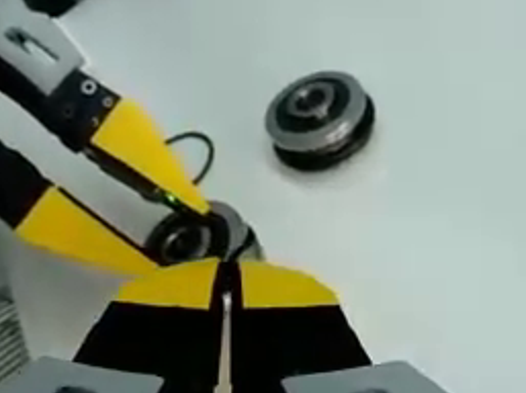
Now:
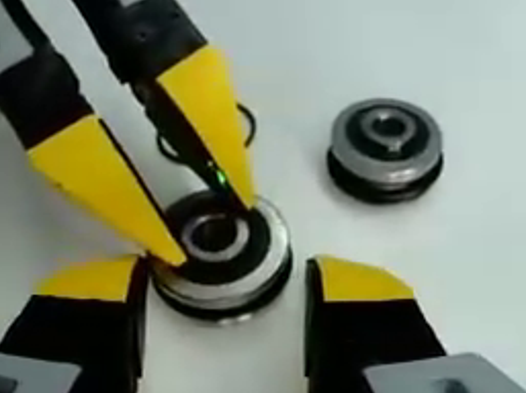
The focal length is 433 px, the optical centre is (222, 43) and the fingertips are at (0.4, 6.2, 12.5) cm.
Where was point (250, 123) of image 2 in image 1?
[206, 143]
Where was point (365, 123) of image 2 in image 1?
[290, 106]
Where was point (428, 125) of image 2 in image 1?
[346, 83]
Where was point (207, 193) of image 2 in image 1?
[173, 215]
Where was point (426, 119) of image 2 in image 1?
[343, 78]
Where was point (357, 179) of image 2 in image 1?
[299, 153]
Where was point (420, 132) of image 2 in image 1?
[339, 92]
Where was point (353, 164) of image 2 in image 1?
[290, 143]
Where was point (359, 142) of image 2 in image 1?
[289, 123]
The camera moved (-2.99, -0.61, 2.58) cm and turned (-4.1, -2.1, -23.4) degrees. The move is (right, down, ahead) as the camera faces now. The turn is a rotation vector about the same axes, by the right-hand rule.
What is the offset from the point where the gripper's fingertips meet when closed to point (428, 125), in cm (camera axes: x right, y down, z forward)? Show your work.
Match in image 1: (346, 83)
Lens distortion: too large to triangulate
Depth ≈ 14.6 cm
Right of the camera ≈ 7.7 cm
Down from the camera ≈ 3.0 cm
Offset = (right, down, depth) - fingertips = (7.7, 3.0, 14.6) - (0.4, 6.2, 12.5) = (7.3, -3.2, 2.1) cm
Between the fingers? no
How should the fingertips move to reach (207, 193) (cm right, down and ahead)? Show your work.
Match in image 1: (173, 215)
Lens distortion: too large to triangulate
Depth ≈ 13.1 cm
Right of the camera ≈ -0.5 cm
Down from the camera ≈ 4.7 cm
Offset = (right, down, depth) - fingertips = (-0.5, 4.7, 13.1) - (0.4, 6.2, 12.5) = (-0.9, -1.5, 0.6) cm
Between the fingers? maybe
